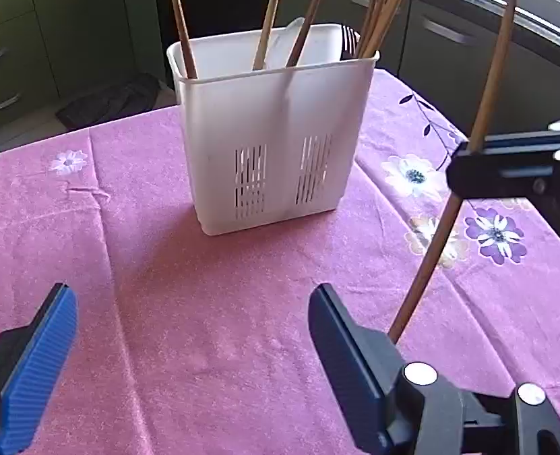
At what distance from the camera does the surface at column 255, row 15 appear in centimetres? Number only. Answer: 106.7
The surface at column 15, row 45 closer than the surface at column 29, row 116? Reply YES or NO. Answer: YES
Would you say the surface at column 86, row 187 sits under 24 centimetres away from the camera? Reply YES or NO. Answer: NO
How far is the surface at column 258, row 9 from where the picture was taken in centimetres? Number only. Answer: 105.0
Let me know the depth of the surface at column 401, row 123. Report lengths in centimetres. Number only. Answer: 49.4
